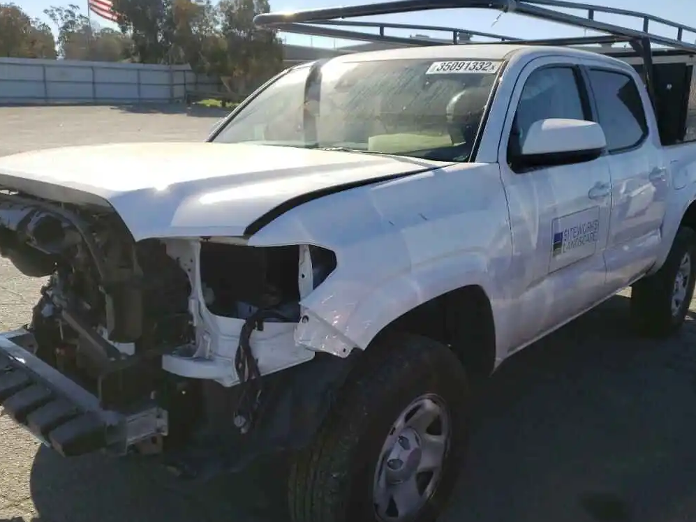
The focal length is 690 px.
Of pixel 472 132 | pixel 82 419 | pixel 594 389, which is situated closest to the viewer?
pixel 82 419

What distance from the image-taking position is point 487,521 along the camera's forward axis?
9.93 feet

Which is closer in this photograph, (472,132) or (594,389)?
(472,132)

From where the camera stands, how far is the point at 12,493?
3.09 meters

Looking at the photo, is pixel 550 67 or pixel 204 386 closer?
pixel 204 386

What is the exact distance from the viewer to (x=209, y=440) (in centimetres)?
251

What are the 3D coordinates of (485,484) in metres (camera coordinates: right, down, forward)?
(0.66, 1.08, 3.31)

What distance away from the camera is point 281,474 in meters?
3.34

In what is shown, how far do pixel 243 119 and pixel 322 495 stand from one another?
2.59 m

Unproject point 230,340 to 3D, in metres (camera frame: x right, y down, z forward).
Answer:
(-0.40, 0.27, 2.37)

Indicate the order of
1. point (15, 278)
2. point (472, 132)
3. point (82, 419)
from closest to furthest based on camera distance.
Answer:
1. point (82, 419)
2. point (472, 132)
3. point (15, 278)

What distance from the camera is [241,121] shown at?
4.28 m

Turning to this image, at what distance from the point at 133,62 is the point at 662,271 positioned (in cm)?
4982

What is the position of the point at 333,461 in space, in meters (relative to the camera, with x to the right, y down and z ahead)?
(-0.05, 0.70, 2.39)

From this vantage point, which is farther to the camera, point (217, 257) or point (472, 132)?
point (472, 132)

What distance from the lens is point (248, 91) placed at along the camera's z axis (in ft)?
143

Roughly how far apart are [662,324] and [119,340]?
4266mm

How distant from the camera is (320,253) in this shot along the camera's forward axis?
236 cm

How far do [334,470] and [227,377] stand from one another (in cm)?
49

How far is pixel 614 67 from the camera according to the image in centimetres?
449

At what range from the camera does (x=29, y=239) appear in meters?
2.68

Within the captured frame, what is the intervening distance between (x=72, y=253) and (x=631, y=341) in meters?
4.29

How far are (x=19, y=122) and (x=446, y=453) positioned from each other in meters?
25.5
